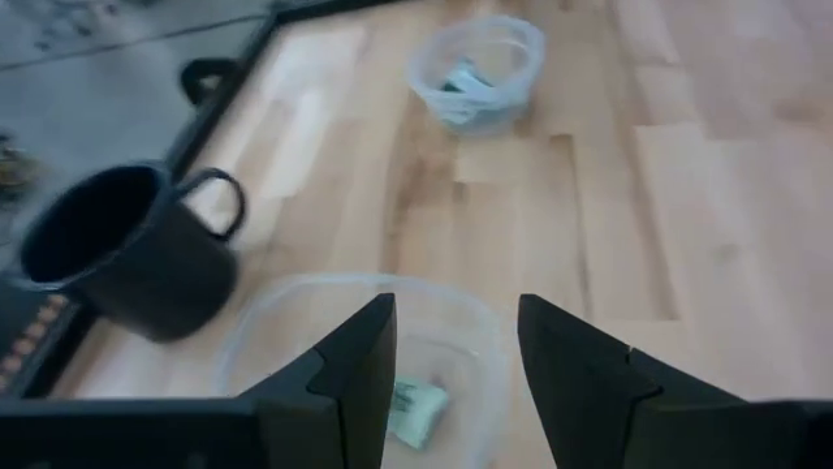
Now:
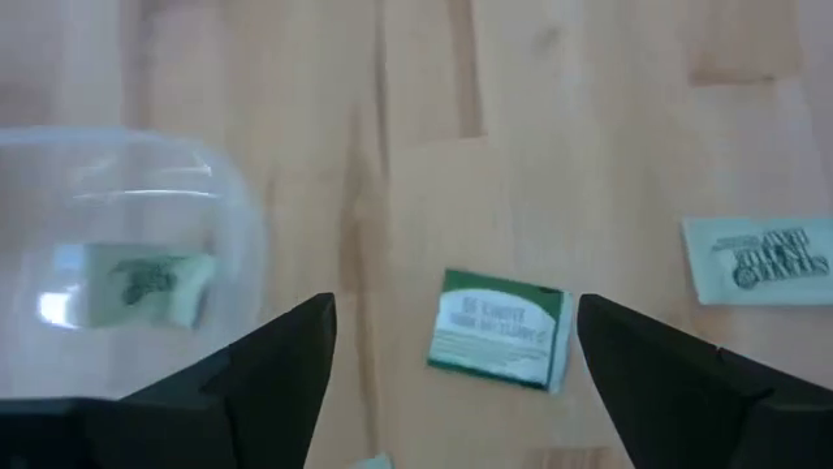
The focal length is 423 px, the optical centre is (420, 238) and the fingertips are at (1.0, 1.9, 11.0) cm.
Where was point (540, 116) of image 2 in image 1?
[729, 310]
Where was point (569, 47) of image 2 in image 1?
[747, 261]
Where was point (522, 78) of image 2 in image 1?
[708, 280]
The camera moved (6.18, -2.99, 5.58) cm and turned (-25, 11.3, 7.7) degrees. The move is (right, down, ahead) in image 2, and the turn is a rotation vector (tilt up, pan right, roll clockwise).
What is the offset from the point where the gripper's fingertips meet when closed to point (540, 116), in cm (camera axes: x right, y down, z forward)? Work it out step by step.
Same point in image 1: (729, 310)
Lens distortion: small
Without the rotation = (729, 310) rotated by (25, -11.3, -7.7) degrees = (619, 90)
Disparity in x = 619 - 540 = 79 px
Pixels from centre = 619 - 420 = 199 px
Depth = (focal length · move right - pixels from centre · move ahead) / disparity = (423 · 6.18 - 199 · 5.58) / 79 = (2614.14 - 1110.42) / 79 = 1503.72 / 79 = 19.0 cm
Right of the camera = (x - centre x) · depth / focal length = (540 - 420) · 19.0 / 423 = 5.4 cm
Down from the camera = (y - centre y) · depth / focal length = (116 - 238) · 19.0 / 423 = -5.5 cm
From the fingertips = (right, down, depth) - fingertips = (5.4, -5.5, 19.0) - (1.0, 1.9, 11.0) = (4.4, -7.4, 8.0) cm
Between the fingers? no
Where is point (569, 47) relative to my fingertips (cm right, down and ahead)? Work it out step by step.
Same point in image 1: (747, 261)
Lens distortion: small
Without the rotation = (747, 261) rotated by (25, -11.3, -7.7) degrees = (640, 38)
Disparity in x = 640 - 569 = 71 px
Pixels from centre = 640 - 420 = 220 px
Depth = (focal length · move right - pixels from centre · move ahead) / disparity = (423 · 6.18 - 220 · 5.58) / 71 = (2614.14 - 1227.6) / 71 = 1386.54 / 71 = 19.5 cm
Right of the camera = (x - centre x) · depth / focal length = (569 - 420) · 19.5 / 423 = 6.9 cm
Down from the camera = (y - centre y) · depth / focal length = (47 - 238) · 19.5 / 423 = -8.8 cm
From the fingertips = (right, down, depth) - fingertips = (6.9, -8.8, 19.5) - (1.0, 1.9, 11.0) = (5.9, -10.7, 8.5) cm
Between the fingers? no
